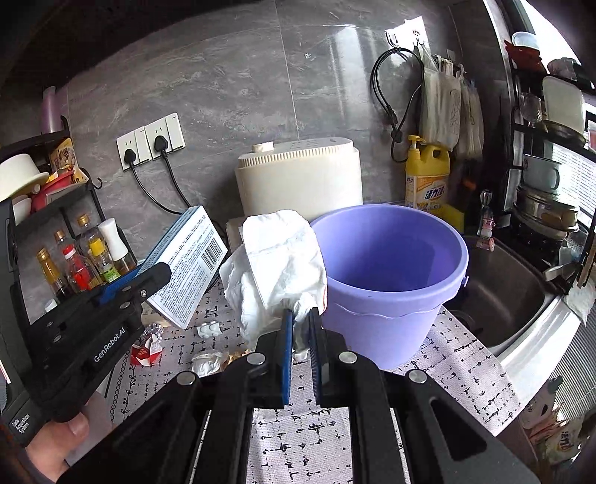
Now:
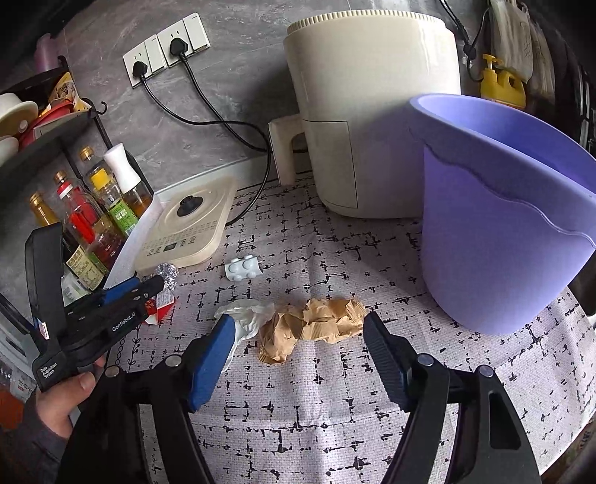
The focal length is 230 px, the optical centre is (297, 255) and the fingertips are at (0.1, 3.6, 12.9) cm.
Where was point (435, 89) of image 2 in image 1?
[337, 205]
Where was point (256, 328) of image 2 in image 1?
[218, 365]
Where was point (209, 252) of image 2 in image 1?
[185, 317]
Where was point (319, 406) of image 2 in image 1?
[257, 412]
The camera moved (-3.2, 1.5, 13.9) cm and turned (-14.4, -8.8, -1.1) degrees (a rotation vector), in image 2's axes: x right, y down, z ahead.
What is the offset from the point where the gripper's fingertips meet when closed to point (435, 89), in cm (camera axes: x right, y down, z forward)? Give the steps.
In image 1: (337, 205)
Lens distortion: too large to triangulate
Depth ≈ 14.7 cm
Right of the camera ≈ 13.3 cm
Down from the camera ≈ -16.1 cm
From the fingertips = (right, down, depth) - fingertips = (13.3, -16.1, 14.7) - (0.1, 3.6, 12.9) = (13.2, -19.7, 1.8) cm
Would closing now pinch that exact spot? no
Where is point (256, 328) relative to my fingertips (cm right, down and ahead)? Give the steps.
In image 1: (218, 365)
Lens distortion: too large to triangulate
Depth ≈ 18.3 cm
Right of the camera ≈ -3.5 cm
Down from the camera ≈ 6.1 cm
From the fingertips = (right, down, depth) - fingertips = (-3.5, 6.1, 18.3) - (0.1, 3.6, 12.9) = (-3.6, 2.5, 5.4) cm
Would closing now pinch that exact spot? no
